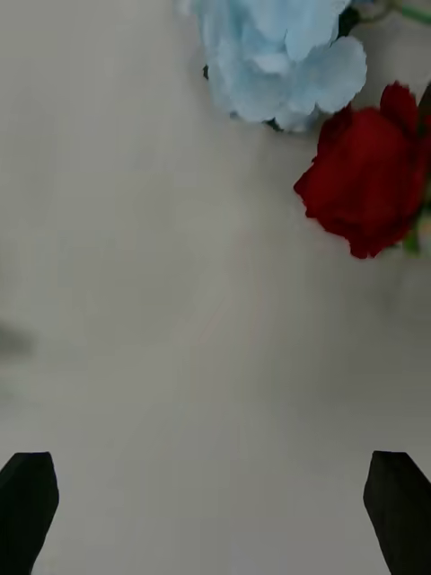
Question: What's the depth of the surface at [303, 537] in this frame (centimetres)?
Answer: 24.3 cm.

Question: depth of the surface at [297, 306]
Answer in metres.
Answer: 0.242 m.

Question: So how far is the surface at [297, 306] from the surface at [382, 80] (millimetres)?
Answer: 164 mm.

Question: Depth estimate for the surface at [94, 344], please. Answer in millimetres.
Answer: 253 mm.

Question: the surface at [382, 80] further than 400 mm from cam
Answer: No.

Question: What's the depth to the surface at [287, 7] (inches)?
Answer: 6.4 in.

